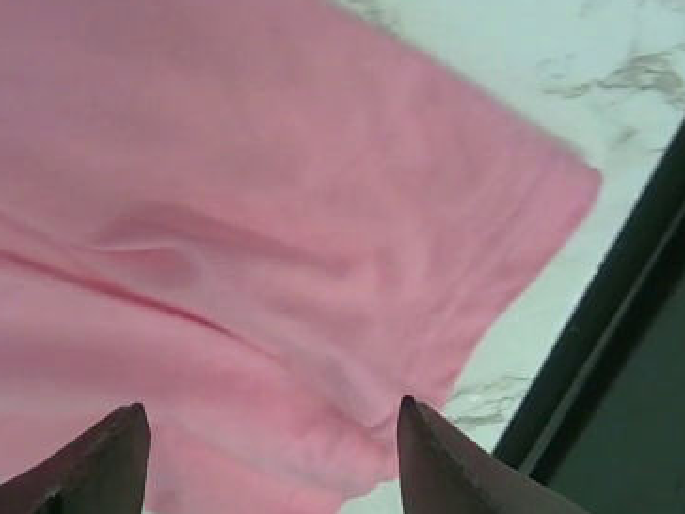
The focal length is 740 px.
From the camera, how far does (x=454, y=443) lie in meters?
0.114

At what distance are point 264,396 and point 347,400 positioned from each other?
0.112 feet

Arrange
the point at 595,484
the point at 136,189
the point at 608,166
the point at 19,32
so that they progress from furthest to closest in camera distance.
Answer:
the point at 595,484
the point at 608,166
the point at 136,189
the point at 19,32

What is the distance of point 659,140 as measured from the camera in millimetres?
275

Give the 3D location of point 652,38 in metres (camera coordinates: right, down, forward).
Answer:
(0.102, -0.072, 0.260)

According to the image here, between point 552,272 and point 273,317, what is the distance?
4.25 inches

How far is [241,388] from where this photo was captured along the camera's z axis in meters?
0.289

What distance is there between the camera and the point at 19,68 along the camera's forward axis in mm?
228

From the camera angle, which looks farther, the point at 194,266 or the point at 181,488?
the point at 181,488

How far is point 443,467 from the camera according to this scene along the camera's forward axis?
10.7 cm

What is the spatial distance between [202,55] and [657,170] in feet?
0.553

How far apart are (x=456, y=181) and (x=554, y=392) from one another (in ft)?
0.356

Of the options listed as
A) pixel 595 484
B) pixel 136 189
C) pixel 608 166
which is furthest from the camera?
pixel 595 484

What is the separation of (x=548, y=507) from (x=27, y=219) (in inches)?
8.29

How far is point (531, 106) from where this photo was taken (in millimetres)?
262

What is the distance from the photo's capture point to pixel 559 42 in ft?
0.838

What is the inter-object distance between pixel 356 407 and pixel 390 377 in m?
0.019

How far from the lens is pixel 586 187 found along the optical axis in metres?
0.278

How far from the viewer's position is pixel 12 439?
0.925 ft

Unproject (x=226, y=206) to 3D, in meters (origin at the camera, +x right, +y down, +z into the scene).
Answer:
(-0.041, -0.017, 0.258)

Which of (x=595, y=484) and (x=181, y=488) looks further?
(x=595, y=484)

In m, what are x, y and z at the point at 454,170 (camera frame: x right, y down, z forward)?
(0.039, -0.030, 0.267)

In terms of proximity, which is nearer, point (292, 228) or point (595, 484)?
point (292, 228)
